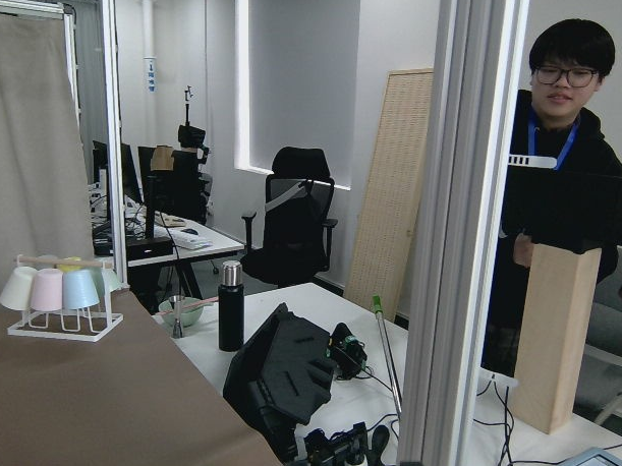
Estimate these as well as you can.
Which one is less deep in the scene, point (x=538, y=274) or point (x=441, y=380)?
point (x=441, y=380)
Which one is less deep in the scene, point (x=298, y=354) or point (x=611, y=186)?
point (x=611, y=186)
Which one is less deep in the scene, point (x=564, y=303) or point (x=419, y=333)?
point (x=419, y=333)
So how far away from us is point (x=151, y=385) in this picture?
0.913 m
Give an estimate of the distance between point (x=151, y=385) and point (x=419, y=333).
0.680 m
Could you work out the distance between point (x=611, y=186) and point (x=298, y=354)?
0.673 m
